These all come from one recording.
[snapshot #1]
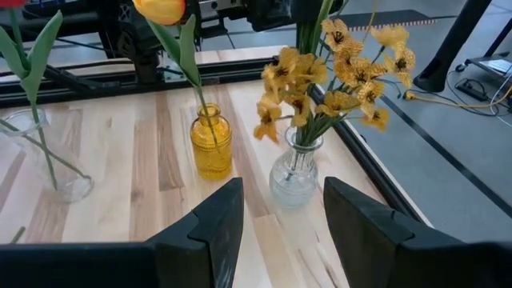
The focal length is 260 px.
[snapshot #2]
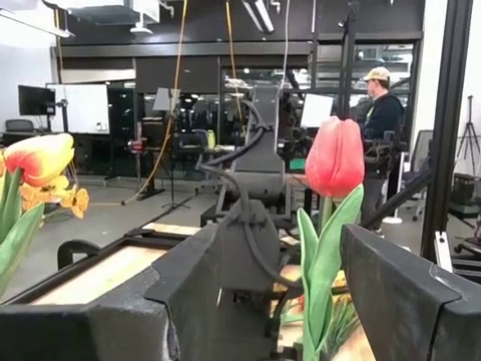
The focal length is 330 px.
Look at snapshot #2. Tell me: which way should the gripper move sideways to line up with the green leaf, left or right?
left
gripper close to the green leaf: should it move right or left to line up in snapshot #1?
left
